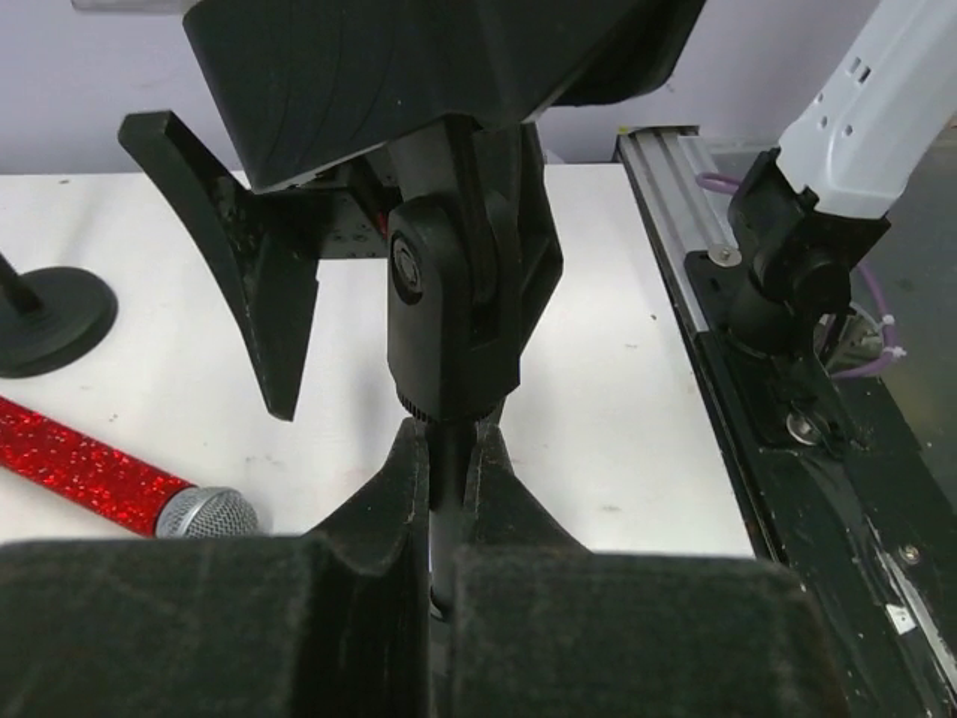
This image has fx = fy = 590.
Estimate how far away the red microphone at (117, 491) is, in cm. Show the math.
Real size ≈ 3.7 cm
Opposite edges: (107, 518), (131, 457)
Size in pixels = sqrt((131 - 107)^2 + (518 - 457)^2) = 66 px
Depth = focal length * real size / size in pixels = 590 * 3.7 / 66 = 33.1 cm
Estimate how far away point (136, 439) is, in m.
0.406
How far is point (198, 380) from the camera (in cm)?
43.8
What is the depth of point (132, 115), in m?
0.190
